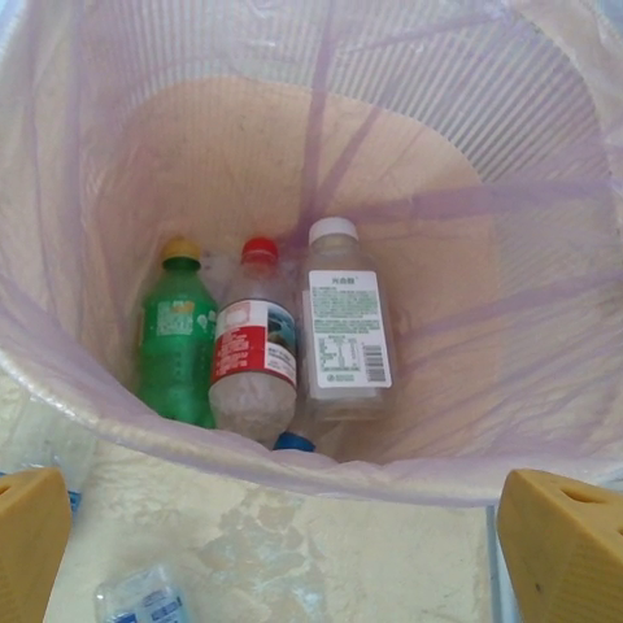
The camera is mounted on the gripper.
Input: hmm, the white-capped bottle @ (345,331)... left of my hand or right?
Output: right
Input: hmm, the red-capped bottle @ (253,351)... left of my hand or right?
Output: left
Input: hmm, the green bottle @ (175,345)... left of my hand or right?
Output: left
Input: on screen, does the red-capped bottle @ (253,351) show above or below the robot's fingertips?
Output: above
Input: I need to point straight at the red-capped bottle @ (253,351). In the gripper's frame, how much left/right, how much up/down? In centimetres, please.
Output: left by 2.2, down by 11.4
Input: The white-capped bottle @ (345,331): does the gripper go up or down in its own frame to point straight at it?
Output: down
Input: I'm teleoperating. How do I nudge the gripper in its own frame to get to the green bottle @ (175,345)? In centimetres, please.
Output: left by 8.2, down by 12.4, forward by 25.9
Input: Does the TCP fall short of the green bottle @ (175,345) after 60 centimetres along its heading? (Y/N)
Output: N
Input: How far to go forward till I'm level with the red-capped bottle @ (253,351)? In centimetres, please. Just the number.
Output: 23.6
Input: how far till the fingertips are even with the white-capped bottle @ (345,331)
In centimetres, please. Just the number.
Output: 25.7
